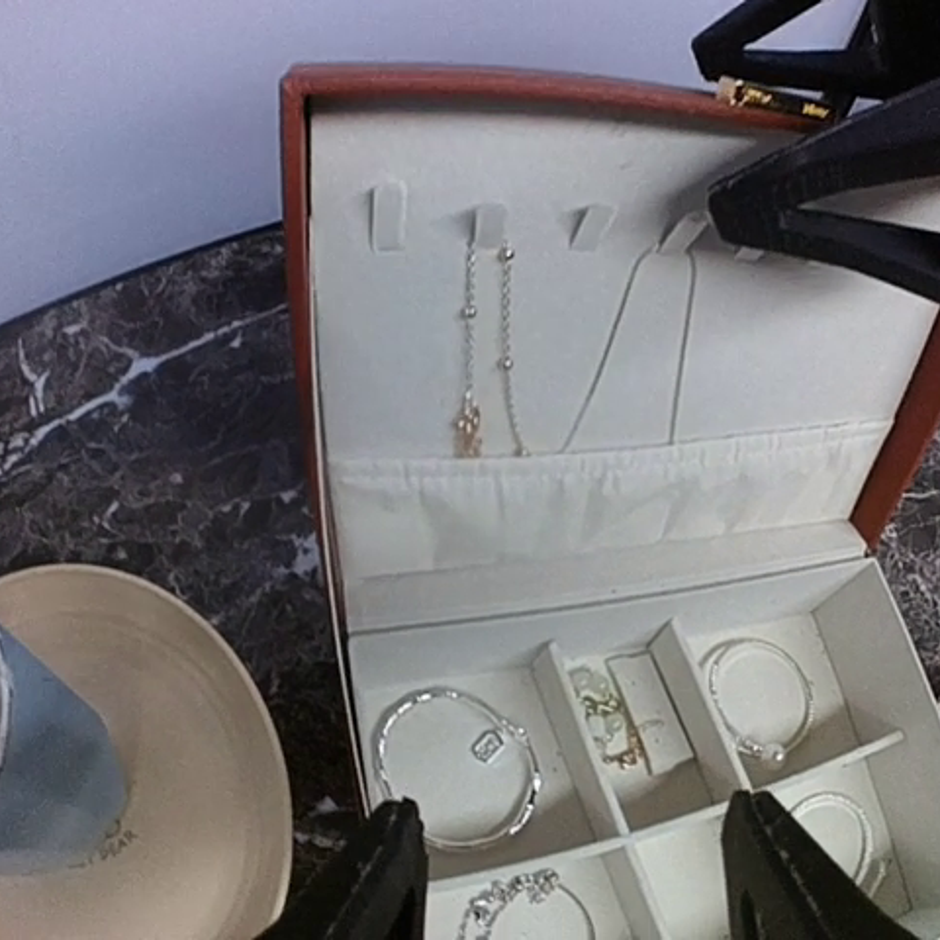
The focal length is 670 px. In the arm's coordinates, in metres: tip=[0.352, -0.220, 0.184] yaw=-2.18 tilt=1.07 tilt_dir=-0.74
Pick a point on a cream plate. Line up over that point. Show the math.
Cream plate: pixel (192, 866)
Spot straight below the gripper: (480, 869)
Offset right in the picture ≈ -0.108 m
Offset up in the picture ≈ -0.012 m
Picture right, in the arm's axes = (cos(yaw), sin(yaw)) = (cos(-2.18), sin(-2.18)) = (-0.572, -0.820)
Picture up, in the arm's axes = (-sin(yaw), cos(yaw)) = (0.820, -0.572)
Move = offset right * picture right + offset up * picture up = -0.108 * (-0.572, -0.820) + (-0.012) * (0.820, -0.572) = (0.052, 0.095) m
New position = tip + move = (0.352, -0.220) + (0.052, 0.095) = (0.404, -0.125) m
Distance to move = sqrt(0.052^2 + 0.095^2) = 0.108 m
Already lined up (within 0.02 m)? 0.108 >= 0.02, so no
